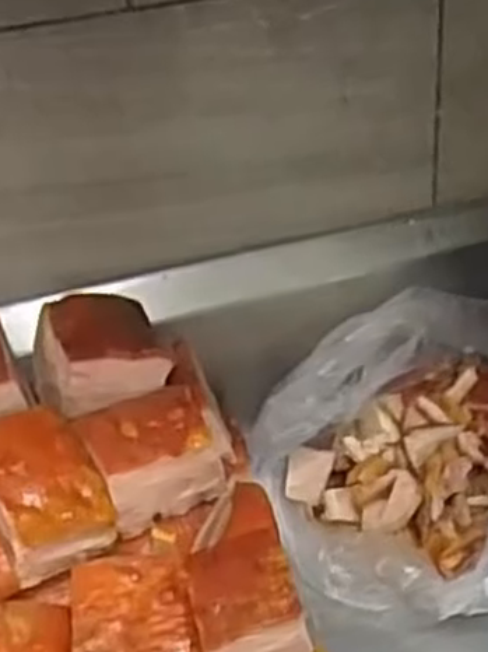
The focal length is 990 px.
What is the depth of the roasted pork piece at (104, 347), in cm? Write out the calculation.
Edge pixels: (33, 357), (174, 357)
Actual size ~ 9.2 cm
Apparent size = 174 - 33 = 141 px
Depth = focal length * actual size / apparent size = 990 * 9.2 / 141 = 64.6 cm
